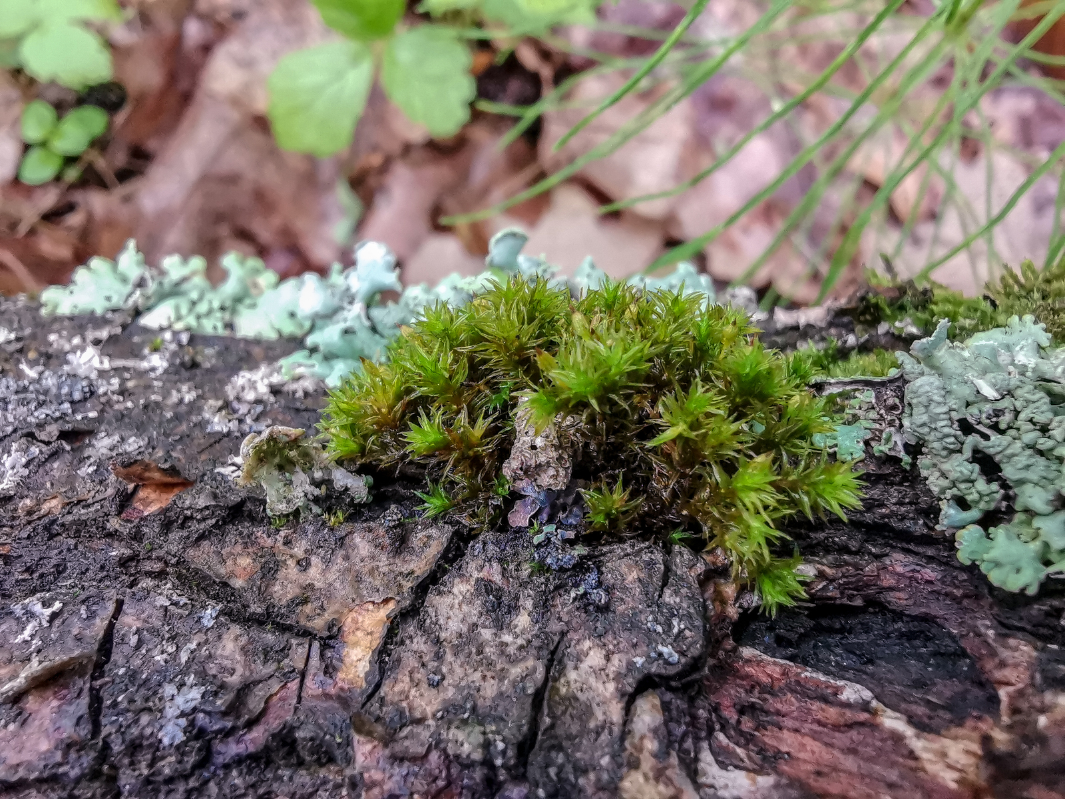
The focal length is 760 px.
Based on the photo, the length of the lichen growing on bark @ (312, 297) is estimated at seven centimetres.
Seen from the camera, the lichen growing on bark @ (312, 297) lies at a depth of eight centimetres.
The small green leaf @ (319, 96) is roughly two centimetres across.
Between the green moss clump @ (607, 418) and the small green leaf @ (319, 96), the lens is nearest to the green moss clump.
